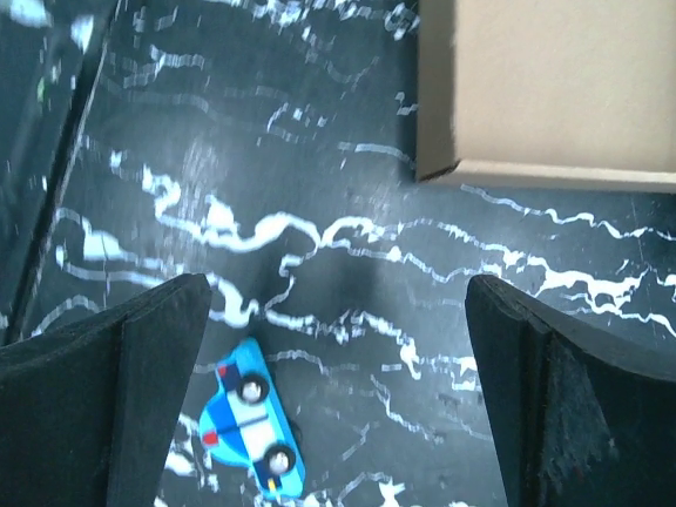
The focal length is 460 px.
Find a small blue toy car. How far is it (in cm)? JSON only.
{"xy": [245, 432], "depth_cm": 23.0}
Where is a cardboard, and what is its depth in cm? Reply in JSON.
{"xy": [576, 62], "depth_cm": 26.9}
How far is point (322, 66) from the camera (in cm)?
25.1
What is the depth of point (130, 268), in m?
0.24
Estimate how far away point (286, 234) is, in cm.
25.0
